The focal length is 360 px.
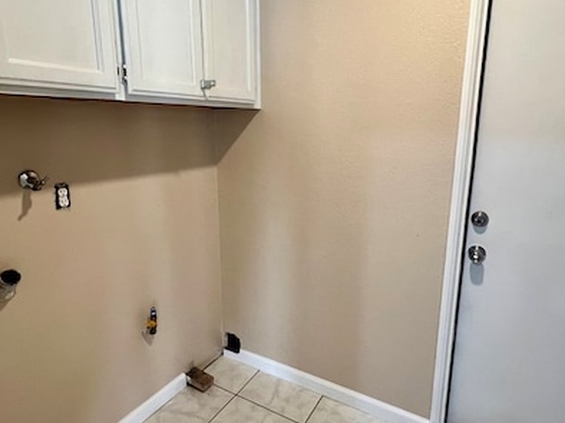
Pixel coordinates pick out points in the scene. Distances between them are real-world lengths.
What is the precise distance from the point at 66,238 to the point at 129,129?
49cm

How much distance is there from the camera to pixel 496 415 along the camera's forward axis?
62.6 inches

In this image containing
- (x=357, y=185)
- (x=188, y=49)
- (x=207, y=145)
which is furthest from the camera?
(x=207, y=145)

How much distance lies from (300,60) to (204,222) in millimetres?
950

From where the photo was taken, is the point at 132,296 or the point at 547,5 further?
the point at 132,296

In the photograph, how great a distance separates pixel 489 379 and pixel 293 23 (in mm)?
1735

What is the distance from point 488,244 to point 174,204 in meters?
1.38

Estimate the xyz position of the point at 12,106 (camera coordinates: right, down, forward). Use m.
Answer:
(-0.85, -0.33, 1.11)

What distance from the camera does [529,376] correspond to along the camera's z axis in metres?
1.49

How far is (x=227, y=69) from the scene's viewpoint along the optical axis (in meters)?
1.50

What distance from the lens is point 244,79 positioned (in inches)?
63.2

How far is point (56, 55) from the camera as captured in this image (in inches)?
37.2

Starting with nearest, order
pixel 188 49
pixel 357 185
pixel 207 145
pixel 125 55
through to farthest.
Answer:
pixel 125 55 < pixel 188 49 < pixel 357 185 < pixel 207 145

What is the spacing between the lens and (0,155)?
111cm

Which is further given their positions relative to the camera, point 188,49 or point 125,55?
point 188,49

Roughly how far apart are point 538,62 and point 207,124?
55.4 inches

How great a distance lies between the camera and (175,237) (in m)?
1.78

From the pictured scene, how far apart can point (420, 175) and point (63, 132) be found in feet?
4.39

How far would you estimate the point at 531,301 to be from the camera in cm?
143

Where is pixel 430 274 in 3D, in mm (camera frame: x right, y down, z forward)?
(605, 254, 1507)

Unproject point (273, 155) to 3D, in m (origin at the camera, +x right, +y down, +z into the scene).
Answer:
(-0.05, -0.28, 1.76)

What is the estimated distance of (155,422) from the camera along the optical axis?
68.6 inches

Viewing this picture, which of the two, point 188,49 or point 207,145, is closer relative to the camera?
point 188,49
